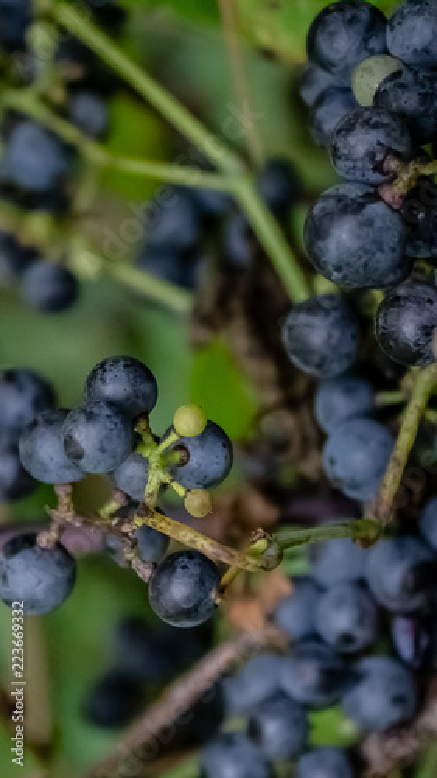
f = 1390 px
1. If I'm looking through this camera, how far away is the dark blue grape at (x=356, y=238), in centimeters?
It's about 18.3 cm away.
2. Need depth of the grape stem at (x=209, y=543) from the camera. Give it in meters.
The grape stem at (x=209, y=543) sits about 0.183 m away.
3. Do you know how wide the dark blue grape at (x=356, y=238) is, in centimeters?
1.5 cm
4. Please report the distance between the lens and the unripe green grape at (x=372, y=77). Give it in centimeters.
About 19.7 cm.
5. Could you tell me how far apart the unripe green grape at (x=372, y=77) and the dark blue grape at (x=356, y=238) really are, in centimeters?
That's roughly 2.8 cm.
